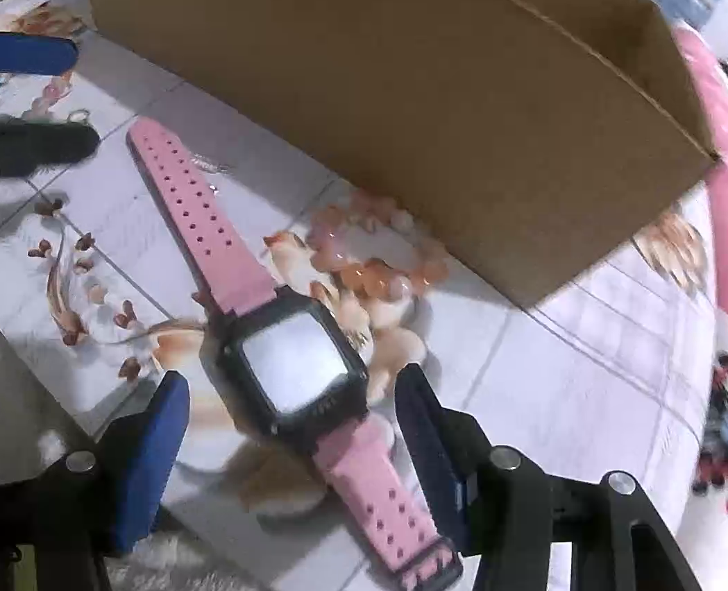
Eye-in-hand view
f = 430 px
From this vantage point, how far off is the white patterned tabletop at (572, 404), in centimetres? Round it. 17cm or so.
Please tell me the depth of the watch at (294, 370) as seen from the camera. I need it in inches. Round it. Looks like 6in.
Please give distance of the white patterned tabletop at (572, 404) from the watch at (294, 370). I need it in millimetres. It's about 122mm.
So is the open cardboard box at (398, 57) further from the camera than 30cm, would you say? No.
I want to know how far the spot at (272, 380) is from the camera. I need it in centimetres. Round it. It's about 15cm away.
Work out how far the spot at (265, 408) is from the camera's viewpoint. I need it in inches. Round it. 6in or so.
